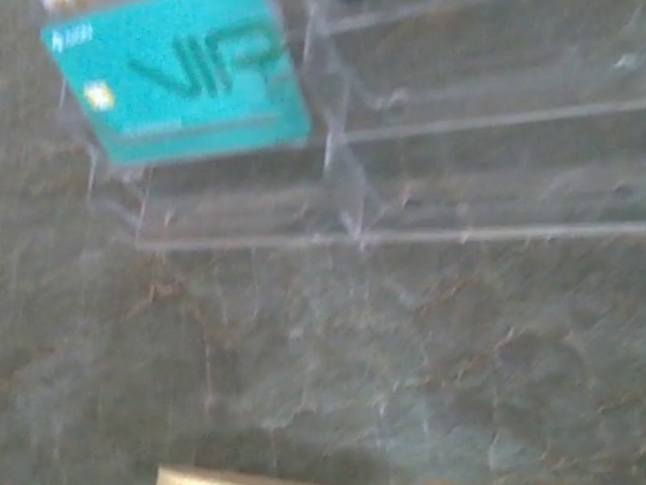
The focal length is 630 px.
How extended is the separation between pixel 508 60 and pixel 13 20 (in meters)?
0.287

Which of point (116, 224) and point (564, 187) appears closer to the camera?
point (564, 187)

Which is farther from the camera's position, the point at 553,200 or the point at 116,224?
the point at 116,224

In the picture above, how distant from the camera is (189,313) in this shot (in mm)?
234

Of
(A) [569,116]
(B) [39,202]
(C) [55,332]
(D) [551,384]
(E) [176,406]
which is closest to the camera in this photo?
(D) [551,384]

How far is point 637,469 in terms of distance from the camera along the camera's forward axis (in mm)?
159

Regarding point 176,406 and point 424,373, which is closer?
point 424,373

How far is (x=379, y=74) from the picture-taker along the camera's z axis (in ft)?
0.764

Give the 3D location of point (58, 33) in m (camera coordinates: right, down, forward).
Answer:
(-0.090, -0.071, 0.213)

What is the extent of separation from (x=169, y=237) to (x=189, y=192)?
0.020m

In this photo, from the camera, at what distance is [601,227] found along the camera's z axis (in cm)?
18.5

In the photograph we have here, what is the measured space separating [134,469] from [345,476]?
0.082 m

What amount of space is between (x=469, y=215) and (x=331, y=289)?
1.99 inches

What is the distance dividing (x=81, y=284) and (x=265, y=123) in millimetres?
116

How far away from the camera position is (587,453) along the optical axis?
165 mm

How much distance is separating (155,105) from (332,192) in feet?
0.224

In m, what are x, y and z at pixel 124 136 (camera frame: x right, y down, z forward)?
(-0.074, -0.039, 0.231)

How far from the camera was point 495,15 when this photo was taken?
224 millimetres

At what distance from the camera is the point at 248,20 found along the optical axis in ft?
0.614

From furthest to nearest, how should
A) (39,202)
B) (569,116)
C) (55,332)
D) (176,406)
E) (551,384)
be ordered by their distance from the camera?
(39,202) > (55,332) > (176,406) > (569,116) > (551,384)

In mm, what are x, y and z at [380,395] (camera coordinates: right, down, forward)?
(18, 47, 193)

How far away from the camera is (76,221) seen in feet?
0.909

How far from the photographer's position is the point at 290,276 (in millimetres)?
221
